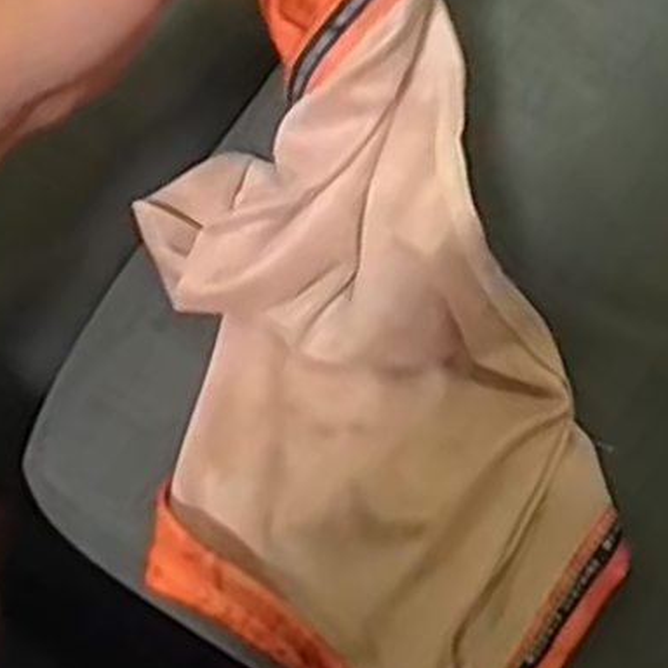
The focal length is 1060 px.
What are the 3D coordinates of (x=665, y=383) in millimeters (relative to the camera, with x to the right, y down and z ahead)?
(137, 20, 431)

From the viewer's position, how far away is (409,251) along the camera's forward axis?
0.39 m

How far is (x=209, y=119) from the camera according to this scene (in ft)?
1.68

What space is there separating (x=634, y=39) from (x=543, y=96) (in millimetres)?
58

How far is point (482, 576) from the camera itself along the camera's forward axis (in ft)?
1.33

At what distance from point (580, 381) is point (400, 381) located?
74mm

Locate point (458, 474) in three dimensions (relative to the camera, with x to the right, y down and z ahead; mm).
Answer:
(50, 55, 422)

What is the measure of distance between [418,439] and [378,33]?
0.16m

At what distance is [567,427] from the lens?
0.42 metres

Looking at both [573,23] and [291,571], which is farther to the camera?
[573,23]

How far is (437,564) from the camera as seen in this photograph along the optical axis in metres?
0.41

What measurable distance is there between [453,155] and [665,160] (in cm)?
14.2

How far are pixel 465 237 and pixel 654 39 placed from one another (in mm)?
189

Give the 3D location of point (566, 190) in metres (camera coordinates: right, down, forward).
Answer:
(0.104, -0.064, 0.463)

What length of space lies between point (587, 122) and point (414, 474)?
182 millimetres

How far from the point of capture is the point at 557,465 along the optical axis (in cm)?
42.0

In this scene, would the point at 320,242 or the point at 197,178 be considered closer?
the point at 320,242

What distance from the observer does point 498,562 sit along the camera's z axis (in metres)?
0.42

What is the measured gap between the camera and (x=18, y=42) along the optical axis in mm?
330

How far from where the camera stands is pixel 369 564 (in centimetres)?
41.9

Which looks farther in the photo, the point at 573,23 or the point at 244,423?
the point at 573,23
